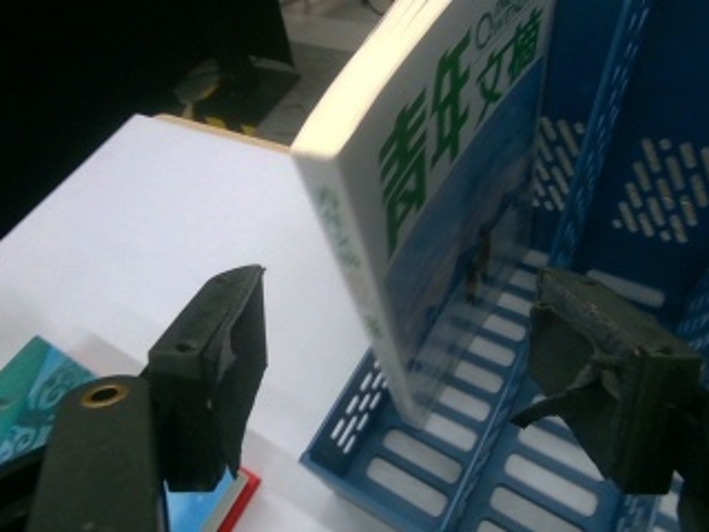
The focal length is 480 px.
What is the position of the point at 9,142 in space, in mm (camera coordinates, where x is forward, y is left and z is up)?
(1160, 837, 299)

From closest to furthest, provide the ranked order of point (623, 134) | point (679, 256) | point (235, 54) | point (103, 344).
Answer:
point (623, 134) → point (679, 256) → point (103, 344) → point (235, 54)

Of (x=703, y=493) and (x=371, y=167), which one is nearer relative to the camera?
(x=703, y=493)

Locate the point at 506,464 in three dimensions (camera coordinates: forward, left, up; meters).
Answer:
(0.325, -0.103, -0.134)

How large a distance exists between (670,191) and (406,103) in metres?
0.23

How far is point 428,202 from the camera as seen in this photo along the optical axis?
0.22 metres

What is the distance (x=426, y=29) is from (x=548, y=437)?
0.28 meters

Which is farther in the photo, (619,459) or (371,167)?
(371,167)

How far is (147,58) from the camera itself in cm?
152.1

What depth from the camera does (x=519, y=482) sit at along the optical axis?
0.32 meters

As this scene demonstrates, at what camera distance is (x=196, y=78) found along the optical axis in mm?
1793

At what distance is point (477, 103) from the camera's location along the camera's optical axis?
0.23 meters

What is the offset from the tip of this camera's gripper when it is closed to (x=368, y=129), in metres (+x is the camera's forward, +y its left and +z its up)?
(0.044, 0.004, 0.051)

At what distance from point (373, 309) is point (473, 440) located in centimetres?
17.7

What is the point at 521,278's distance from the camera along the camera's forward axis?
40.1 centimetres

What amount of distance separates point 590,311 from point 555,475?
0.937 feet

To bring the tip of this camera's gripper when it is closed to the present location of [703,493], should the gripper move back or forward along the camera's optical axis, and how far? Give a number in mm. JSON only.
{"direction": "back", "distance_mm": 48}

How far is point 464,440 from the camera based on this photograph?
33.9 centimetres

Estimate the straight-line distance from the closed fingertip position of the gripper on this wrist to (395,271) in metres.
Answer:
0.10

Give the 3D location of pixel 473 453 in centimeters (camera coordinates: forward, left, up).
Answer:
(33.1, -8.2, -12.9)

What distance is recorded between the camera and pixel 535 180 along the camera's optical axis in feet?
1.19

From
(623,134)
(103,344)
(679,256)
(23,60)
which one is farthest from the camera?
(23,60)

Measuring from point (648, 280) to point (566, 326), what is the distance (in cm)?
34.3

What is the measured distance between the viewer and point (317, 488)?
342 mm

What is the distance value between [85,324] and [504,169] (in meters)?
0.41

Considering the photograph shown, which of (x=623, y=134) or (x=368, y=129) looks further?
(x=623, y=134)

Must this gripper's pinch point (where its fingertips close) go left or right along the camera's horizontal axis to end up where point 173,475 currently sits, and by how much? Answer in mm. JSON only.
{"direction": "left", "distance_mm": 36}
